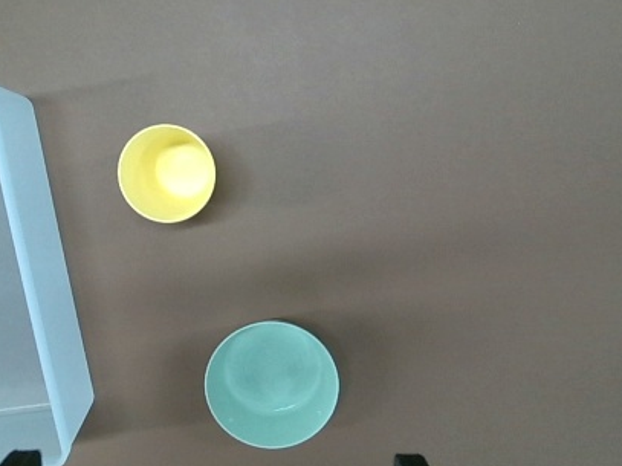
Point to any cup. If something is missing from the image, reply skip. x=167, y=173
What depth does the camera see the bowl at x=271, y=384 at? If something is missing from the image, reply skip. 55.1 cm
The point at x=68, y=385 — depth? 47.8 cm
